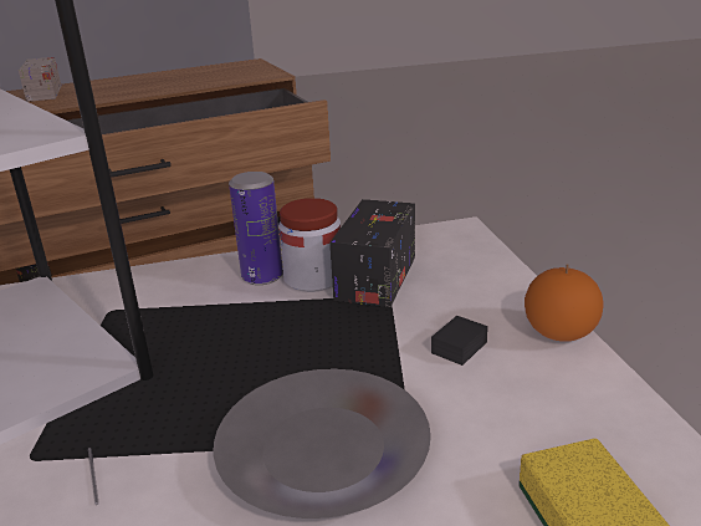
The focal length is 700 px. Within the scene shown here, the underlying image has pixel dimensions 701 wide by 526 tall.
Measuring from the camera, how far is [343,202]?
2.933 meters

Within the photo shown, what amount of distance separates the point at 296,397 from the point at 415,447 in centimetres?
13.2

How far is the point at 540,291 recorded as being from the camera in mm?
709

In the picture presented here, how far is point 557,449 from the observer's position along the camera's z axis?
0.546 meters

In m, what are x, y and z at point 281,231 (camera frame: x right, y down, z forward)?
(-0.082, -0.037, 0.828)

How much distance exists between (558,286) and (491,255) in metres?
0.220

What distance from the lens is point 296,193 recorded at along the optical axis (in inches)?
67.37

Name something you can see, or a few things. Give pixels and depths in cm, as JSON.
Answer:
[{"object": "plate", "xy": [322, 443], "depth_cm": 60.7}, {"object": "jar", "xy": [307, 243], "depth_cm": 81.4}, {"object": "can", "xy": [256, 226], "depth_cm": 83.1}]

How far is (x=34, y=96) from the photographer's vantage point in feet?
5.167

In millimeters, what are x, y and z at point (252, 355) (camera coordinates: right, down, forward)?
(-103, 97, 738)

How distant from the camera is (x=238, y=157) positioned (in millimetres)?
1478

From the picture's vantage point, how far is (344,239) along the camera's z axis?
797 mm

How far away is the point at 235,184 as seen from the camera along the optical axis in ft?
2.677
